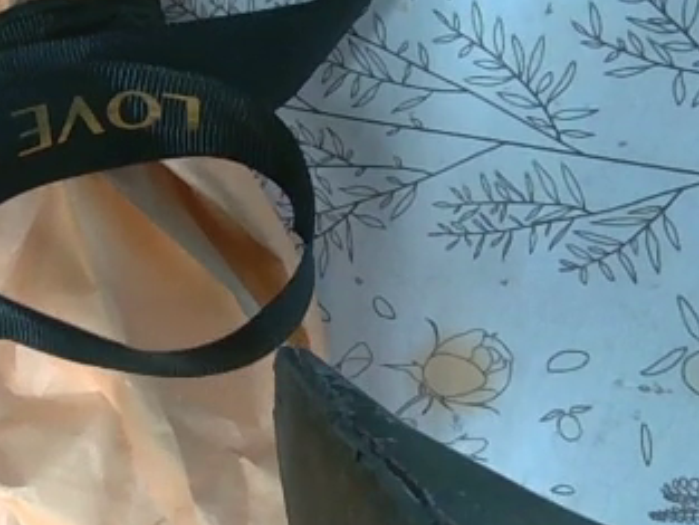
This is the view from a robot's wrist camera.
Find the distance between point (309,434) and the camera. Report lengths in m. 0.124 meters
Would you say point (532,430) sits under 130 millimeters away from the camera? no
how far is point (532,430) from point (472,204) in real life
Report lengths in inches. 2.0 inches
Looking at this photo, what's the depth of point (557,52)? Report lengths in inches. 8.4 inches
